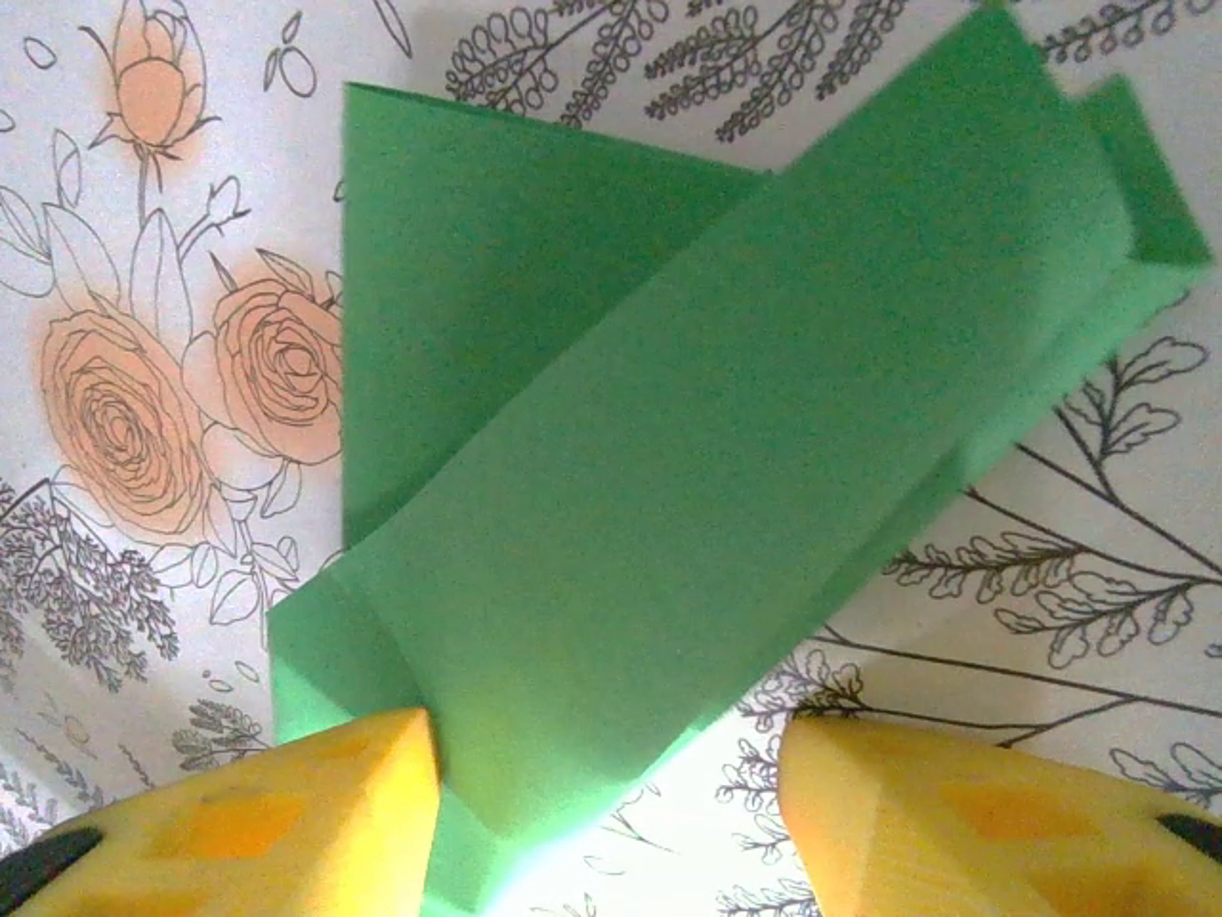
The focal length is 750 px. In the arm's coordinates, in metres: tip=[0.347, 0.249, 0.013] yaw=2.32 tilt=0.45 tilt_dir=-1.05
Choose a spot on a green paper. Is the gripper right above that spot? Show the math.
Green paper: at (625, 511)
Where the gripper would land: (626, 742)
Gap right in the picture ~ 0.002 m
Gap up in the picture ~ 0.033 m
Picture right, in the arm's axes = (cos(yaw), sin(yaw)) = (cos(2.32), sin(2.32)) = (-0.681, 0.732)
Picture up, in the arm's axes = (-sin(yaw), cos(yaw)) = (-0.732, -0.681)
Move = gap right * picture right + gap up * picture up = 0.002 * (-0.681, 0.732) + 0.033 * (-0.732, -0.681) = (-0.026, -0.021) m
Goal = tip + move = (0.347, 0.249) + (-0.026, -0.021) = (0.321, 0.228) m
Length of the move = sqrt((-0.026)**2 + (-0.021)**2) = 0.033 m
Lined up (within 0.02 m)? 0.033 >= 0.02, so no
